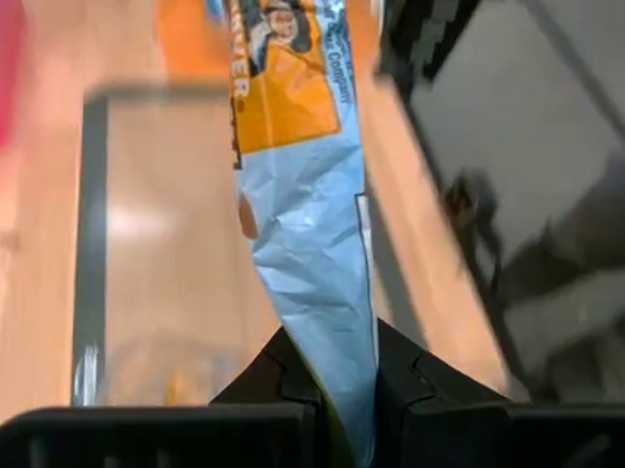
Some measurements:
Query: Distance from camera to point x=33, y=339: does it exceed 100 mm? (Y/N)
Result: Y
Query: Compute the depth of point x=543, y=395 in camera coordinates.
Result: Maybe 39 cm.
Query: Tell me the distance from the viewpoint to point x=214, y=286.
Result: 37 cm, roughly.
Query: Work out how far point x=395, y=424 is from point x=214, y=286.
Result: Approximately 32 cm.
